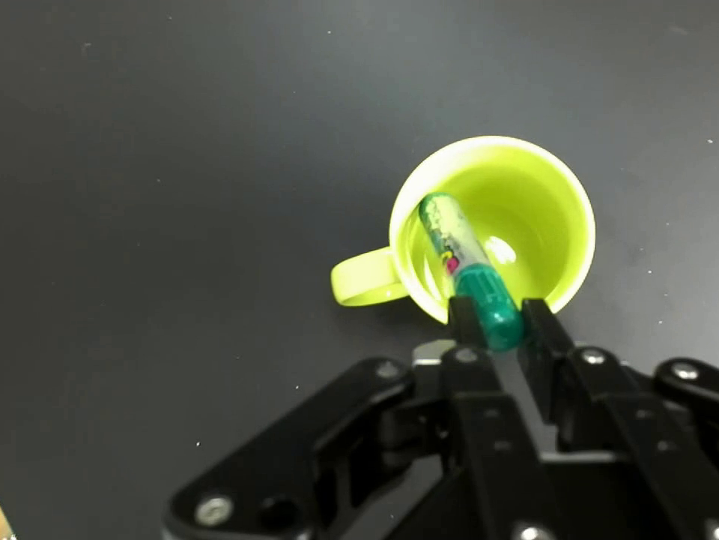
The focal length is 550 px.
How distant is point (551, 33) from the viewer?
33.2cm

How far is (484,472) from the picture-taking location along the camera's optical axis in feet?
0.268

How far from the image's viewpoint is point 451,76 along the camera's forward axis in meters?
0.340

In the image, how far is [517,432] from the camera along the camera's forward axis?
0.092 metres

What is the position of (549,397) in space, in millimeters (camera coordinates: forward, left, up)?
(140, -50, -33)

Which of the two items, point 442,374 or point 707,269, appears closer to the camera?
point 442,374

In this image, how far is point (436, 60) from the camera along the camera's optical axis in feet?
1.126

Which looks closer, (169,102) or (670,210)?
(670,210)

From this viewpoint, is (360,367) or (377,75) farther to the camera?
(377,75)

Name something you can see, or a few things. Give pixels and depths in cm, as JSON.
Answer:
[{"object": "marker", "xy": [463, 244], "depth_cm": 20.5}]

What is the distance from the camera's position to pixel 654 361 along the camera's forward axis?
299mm

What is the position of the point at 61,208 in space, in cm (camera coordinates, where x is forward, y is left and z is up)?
(37.8, 19.5, 4.1)

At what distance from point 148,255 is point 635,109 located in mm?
314

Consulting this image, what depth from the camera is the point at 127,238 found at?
367mm

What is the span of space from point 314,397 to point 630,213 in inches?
10.49

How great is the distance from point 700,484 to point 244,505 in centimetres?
6.8

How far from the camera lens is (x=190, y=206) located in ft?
1.187

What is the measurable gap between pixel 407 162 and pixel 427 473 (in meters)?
0.187
